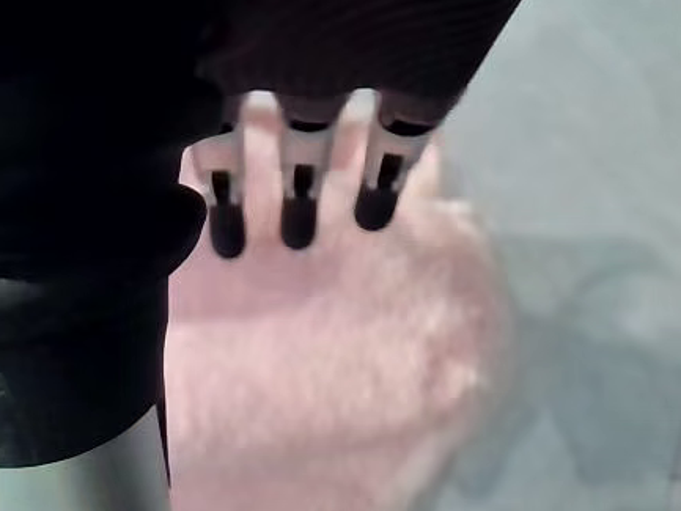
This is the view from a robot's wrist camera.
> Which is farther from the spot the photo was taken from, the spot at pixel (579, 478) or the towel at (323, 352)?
the spot at pixel (579, 478)
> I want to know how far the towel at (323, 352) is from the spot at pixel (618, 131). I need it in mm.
239 millimetres
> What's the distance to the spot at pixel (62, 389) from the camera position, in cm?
5.8 centimetres
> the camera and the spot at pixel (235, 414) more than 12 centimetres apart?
yes
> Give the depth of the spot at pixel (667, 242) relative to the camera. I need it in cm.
34.4 centimetres
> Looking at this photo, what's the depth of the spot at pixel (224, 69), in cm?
6.2 centimetres
